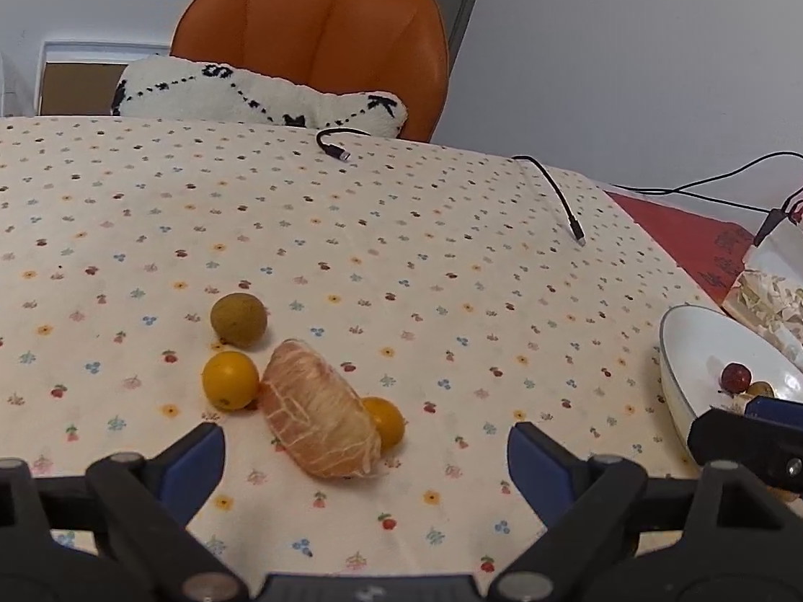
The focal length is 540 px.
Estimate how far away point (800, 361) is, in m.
0.39
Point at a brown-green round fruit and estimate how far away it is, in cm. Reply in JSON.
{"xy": [236, 314], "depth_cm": 25.2}
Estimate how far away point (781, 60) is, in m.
0.73
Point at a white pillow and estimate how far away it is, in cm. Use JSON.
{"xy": [156, 86], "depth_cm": 74.3}
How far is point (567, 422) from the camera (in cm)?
28.2
